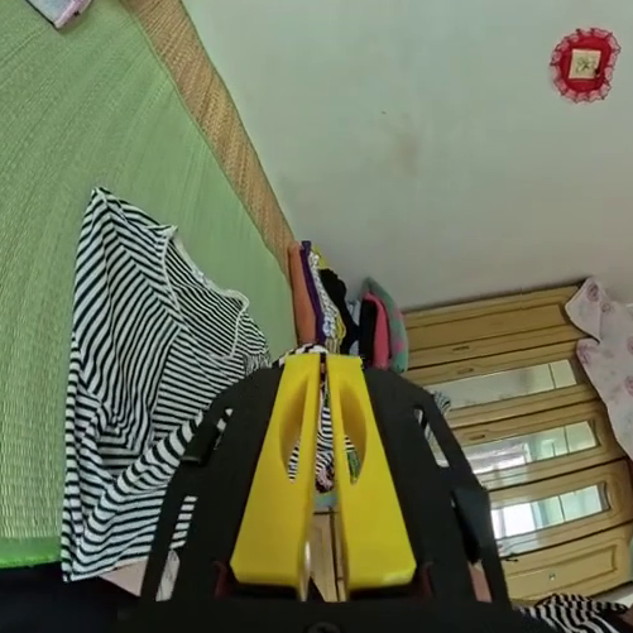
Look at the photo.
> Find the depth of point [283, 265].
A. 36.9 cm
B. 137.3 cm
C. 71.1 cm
B
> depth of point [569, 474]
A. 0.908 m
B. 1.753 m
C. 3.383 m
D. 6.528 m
B
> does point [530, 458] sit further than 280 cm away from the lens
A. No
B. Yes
A
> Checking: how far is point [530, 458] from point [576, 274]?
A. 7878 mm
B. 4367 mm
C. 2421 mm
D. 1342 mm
D
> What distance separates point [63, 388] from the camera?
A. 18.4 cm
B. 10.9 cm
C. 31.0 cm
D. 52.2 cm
C
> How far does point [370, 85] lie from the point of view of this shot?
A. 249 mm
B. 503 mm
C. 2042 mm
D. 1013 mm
D
